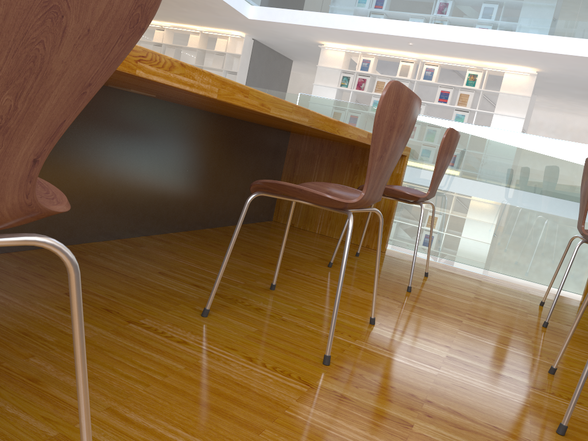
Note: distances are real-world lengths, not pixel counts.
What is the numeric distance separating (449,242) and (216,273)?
1.59 m

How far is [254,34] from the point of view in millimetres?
9746

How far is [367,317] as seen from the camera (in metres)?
1.66

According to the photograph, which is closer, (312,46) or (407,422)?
(407,422)

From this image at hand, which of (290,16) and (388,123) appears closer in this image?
(388,123)

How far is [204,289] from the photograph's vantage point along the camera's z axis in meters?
1.59

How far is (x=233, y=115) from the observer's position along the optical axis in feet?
6.85

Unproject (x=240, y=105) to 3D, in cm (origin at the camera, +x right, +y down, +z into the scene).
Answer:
(-12, -26, 115)

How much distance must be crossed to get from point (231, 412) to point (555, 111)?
12132 mm

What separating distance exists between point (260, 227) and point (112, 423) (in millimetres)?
2048

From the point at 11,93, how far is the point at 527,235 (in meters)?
2.78

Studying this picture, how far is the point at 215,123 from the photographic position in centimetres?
236

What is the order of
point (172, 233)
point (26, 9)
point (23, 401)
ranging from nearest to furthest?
point (26, 9) < point (23, 401) < point (172, 233)

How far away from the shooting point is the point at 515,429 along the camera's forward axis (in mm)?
1108

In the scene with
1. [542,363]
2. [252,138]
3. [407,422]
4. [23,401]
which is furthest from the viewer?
[252,138]

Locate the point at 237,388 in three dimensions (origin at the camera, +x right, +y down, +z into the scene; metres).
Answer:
(-0.11, 0.34, 1.03)

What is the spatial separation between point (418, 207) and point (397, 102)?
5.88ft

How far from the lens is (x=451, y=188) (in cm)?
287

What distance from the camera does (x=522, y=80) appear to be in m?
7.96

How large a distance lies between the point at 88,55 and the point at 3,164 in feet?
0.39

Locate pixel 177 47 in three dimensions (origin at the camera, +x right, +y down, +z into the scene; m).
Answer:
(-2.49, -3.68, 10.87)

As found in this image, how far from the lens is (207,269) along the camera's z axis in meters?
1.82

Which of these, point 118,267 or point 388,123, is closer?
point 388,123
